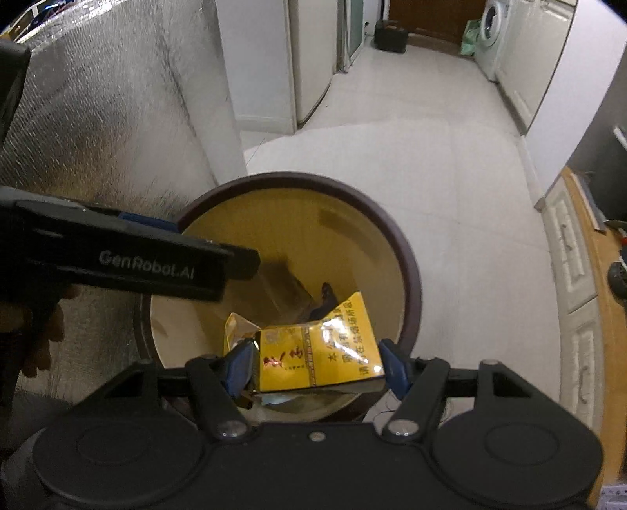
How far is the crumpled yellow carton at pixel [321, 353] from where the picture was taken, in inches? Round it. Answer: 5 in
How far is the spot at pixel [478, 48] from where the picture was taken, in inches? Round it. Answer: 65 in
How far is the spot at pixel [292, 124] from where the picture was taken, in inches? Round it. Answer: 43 in
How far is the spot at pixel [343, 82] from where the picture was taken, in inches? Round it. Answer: 54 in
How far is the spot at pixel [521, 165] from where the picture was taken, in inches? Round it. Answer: 42 in
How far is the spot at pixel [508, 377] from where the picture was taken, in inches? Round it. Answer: 3 in
